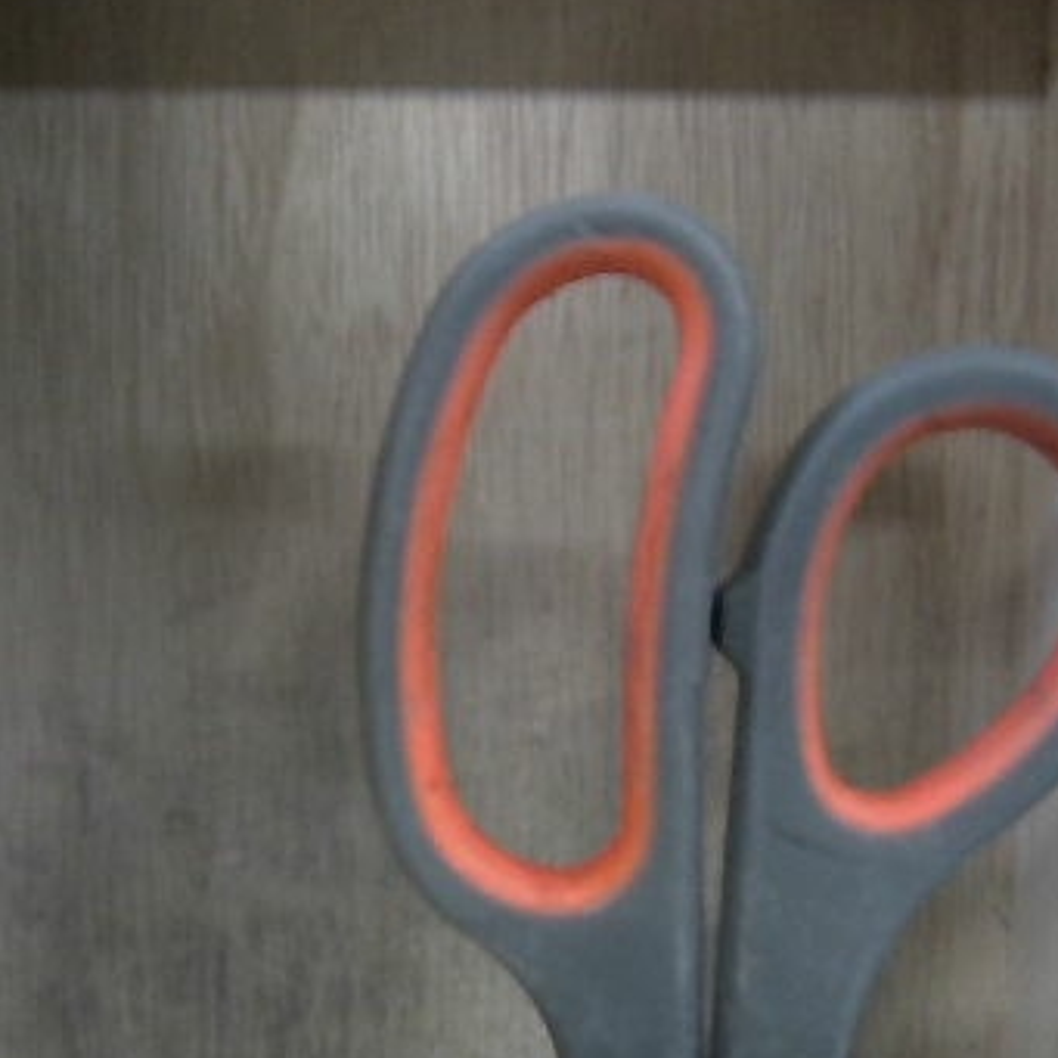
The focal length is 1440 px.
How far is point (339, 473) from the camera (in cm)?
19.4
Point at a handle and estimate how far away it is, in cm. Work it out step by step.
Location: (600, 932)
Endpoints: (367, 707), (698, 731)
Span in the image = sqrt((698 - 367)**2 + (731 - 707)**2) = 332 px
True span ~ 3.3 cm
Distance from the camera = focal length * true span / span in the image = 1440 * 3.3 / 332 = 14.3 cm
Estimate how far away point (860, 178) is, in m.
0.188
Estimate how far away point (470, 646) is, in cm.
19.5
